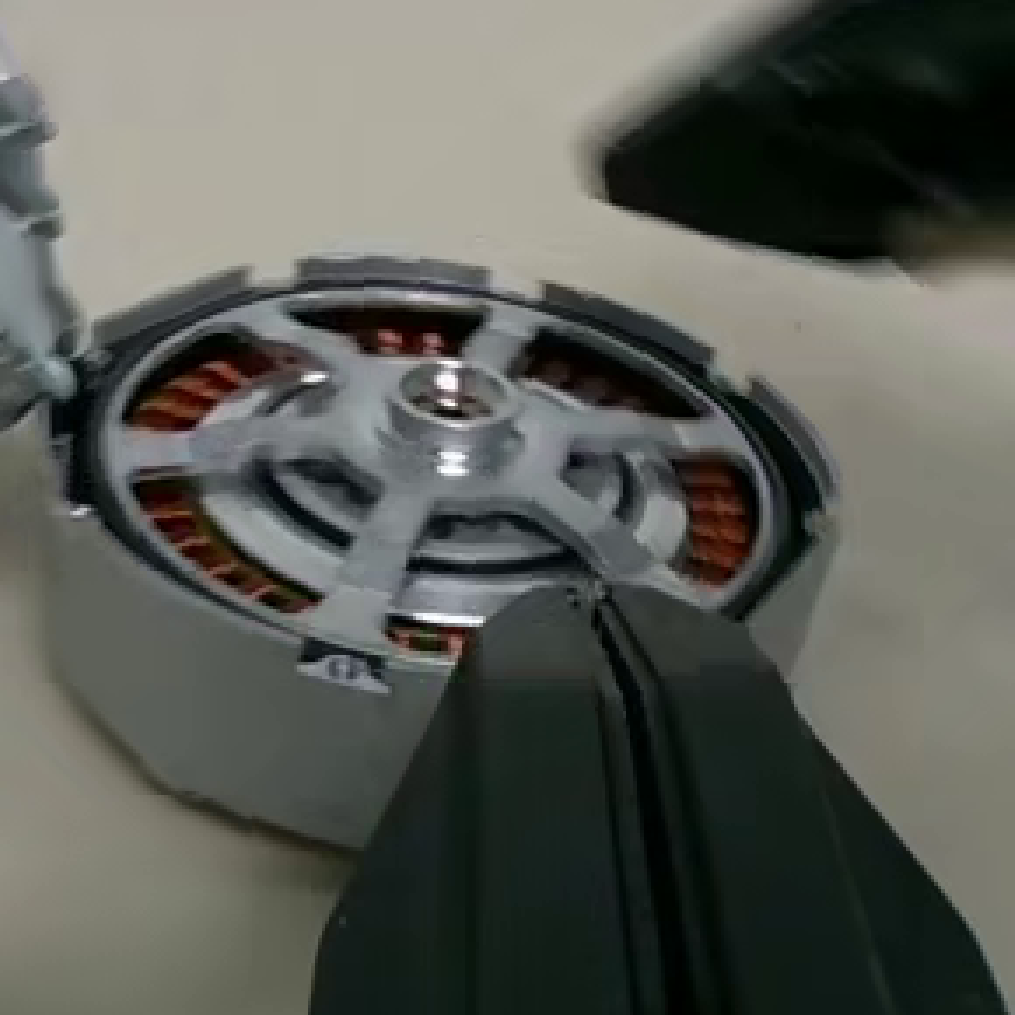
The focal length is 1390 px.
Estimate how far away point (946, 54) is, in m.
0.119
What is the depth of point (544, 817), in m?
0.068
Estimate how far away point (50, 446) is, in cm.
15.2
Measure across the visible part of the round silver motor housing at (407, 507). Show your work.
Actual size ≈ 9.4 cm
Edge pixels: (53, 660), (725, 371)
Size in pixels = √((725 − 53)² + (660 − 371)²) = 732 px
